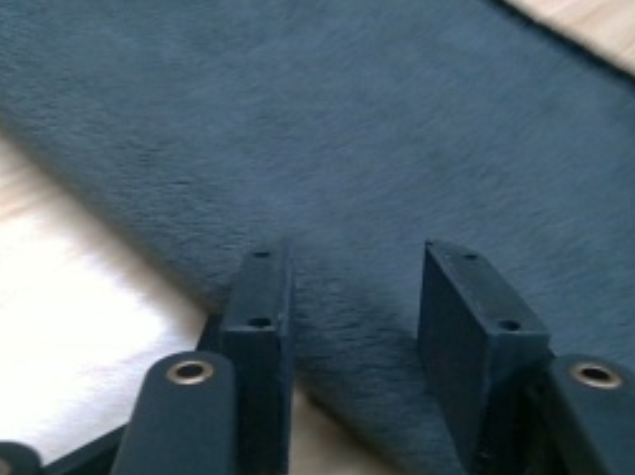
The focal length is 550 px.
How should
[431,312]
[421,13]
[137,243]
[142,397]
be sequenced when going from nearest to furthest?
[142,397], [431,312], [137,243], [421,13]

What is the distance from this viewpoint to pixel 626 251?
165mm

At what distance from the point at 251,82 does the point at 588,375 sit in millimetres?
132

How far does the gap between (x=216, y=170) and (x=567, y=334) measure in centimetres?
9.5

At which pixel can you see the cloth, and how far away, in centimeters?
(428, 114), 18.2 centimeters

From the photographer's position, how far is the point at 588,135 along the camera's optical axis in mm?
195

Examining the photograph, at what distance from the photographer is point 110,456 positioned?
65 mm

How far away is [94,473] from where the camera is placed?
0.064 m

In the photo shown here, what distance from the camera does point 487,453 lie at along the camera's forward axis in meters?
0.077

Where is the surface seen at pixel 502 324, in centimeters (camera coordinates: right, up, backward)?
(2.5, -1.2, -7.6)

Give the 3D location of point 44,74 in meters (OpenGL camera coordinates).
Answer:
(-0.072, 0.043, -0.144)

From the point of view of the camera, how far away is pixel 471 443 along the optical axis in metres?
0.078

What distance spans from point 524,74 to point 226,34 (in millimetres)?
111

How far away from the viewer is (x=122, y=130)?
13.9 cm

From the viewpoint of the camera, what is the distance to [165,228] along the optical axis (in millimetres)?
118

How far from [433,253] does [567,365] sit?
33 millimetres

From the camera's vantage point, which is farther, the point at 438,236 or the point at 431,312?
the point at 438,236

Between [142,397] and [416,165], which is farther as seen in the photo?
[416,165]
